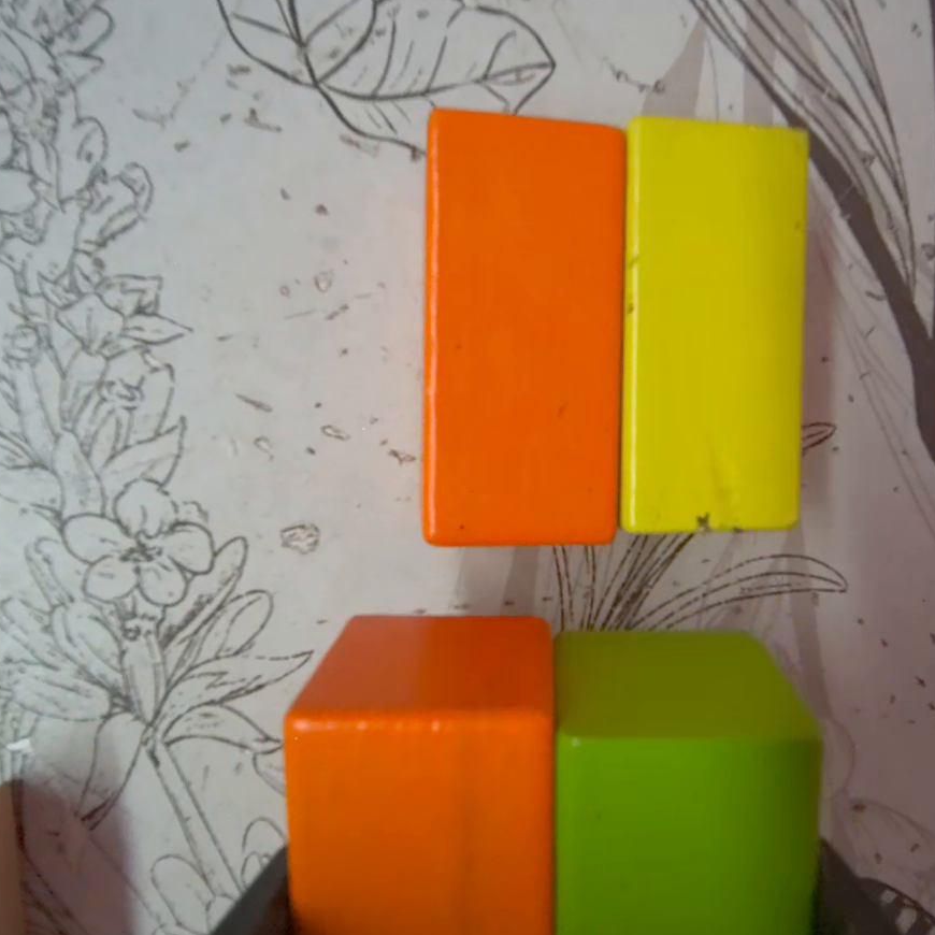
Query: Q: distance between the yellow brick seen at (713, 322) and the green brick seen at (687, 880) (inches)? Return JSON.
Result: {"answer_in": 2.9}
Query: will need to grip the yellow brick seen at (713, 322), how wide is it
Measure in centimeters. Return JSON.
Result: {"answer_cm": 2.9}
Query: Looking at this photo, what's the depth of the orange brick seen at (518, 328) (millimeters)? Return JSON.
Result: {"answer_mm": 107}
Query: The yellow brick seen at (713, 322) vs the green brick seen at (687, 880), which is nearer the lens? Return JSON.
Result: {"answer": "green brick"}
